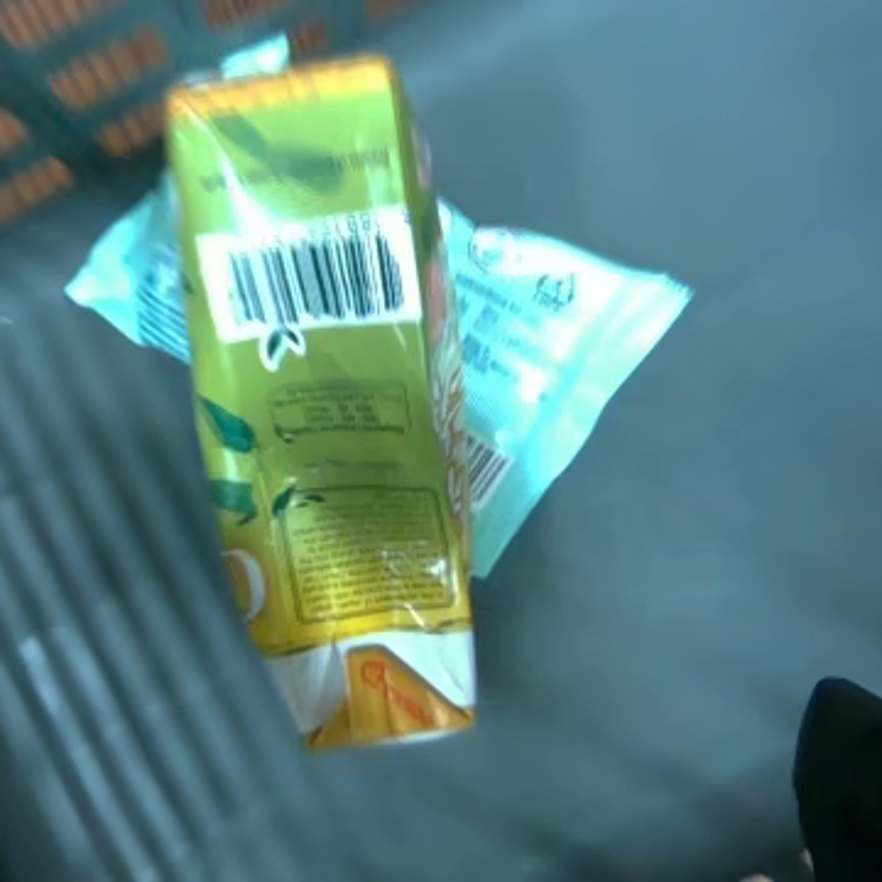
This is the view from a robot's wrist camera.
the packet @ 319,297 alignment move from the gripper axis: left: 0.8cm, up: 3.2cm
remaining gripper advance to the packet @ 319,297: 7.0cm
